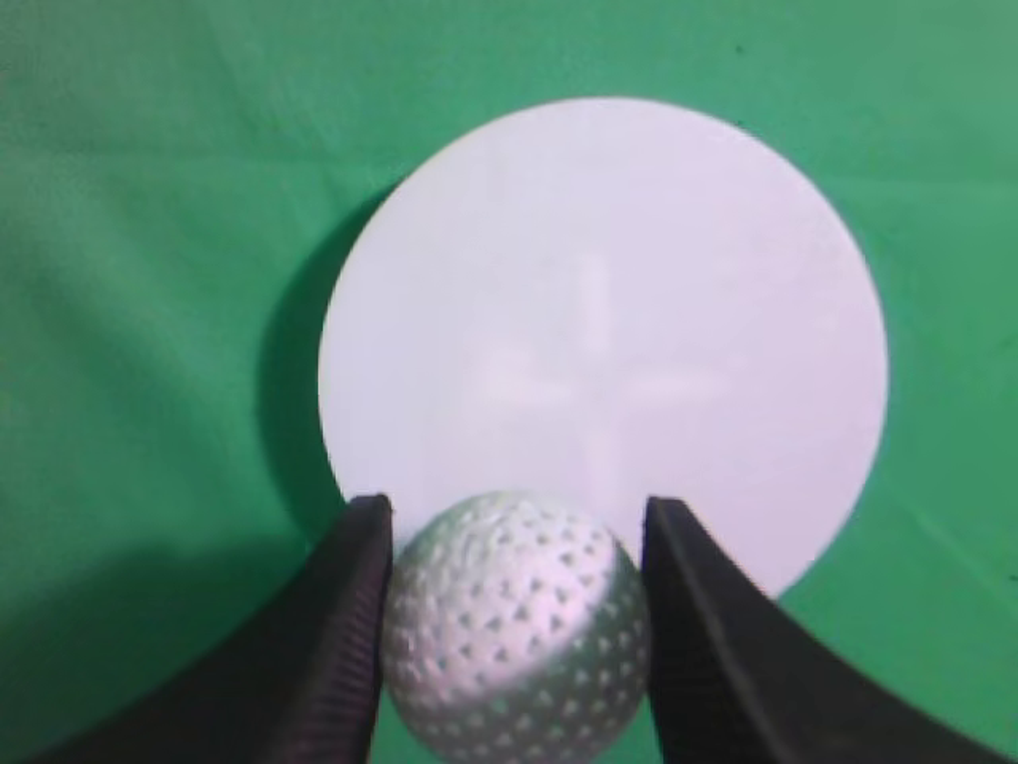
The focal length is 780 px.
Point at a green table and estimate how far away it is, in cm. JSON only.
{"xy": [128, 241], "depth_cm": 18.3}
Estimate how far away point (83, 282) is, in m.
0.184
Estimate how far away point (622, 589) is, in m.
0.106
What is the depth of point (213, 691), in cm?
7.0
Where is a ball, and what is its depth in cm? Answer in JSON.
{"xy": [519, 629], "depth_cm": 10.0}
